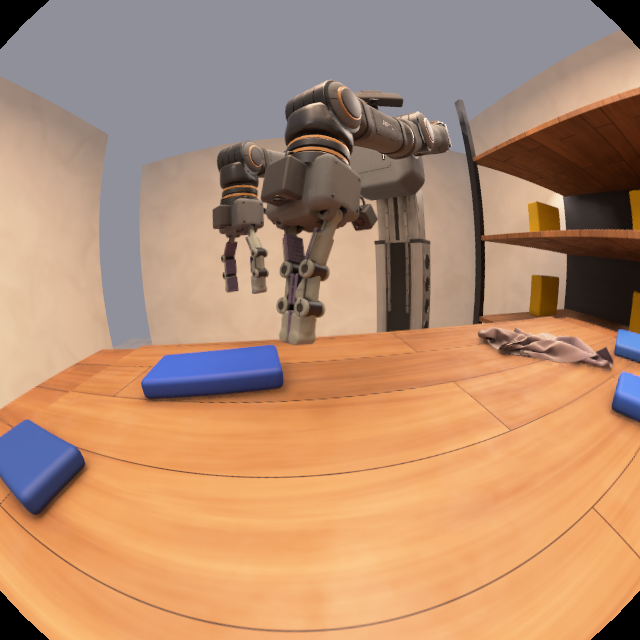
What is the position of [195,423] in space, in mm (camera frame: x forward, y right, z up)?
(214, -123, -102)

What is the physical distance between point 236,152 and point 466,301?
3.340m

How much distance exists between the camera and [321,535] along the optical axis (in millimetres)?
105

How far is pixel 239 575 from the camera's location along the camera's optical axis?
76 millimetres

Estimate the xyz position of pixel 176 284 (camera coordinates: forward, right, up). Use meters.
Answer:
(2.644, -1.701, 0.421)

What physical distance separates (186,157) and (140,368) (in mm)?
3120

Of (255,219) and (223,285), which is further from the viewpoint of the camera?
(223,285)

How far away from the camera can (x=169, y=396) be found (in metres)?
0.253

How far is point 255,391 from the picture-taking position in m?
0.283

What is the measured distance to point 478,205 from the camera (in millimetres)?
1039

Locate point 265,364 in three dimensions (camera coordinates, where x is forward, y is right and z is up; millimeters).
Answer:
(292, -65, -53)

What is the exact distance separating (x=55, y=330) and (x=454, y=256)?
4258mm

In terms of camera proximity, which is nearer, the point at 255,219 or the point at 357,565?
the point at 357,565

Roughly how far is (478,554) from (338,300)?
2.781 meters

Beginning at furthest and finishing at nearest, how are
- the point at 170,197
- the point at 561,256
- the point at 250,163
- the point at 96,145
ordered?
the point at 170,197, the point at 96,145, the point at 561,256, the point at 250,163

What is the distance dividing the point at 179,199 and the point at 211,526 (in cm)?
320.8

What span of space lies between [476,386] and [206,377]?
1.033 feet

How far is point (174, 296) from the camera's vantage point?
2.672 metres

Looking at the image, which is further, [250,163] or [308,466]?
[250,163]

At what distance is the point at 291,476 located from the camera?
15.4 centimetres

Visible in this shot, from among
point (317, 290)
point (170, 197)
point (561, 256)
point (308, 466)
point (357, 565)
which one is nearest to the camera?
point (357, 565)

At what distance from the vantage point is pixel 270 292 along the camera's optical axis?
275.5cm

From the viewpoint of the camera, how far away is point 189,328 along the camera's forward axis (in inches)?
109.07
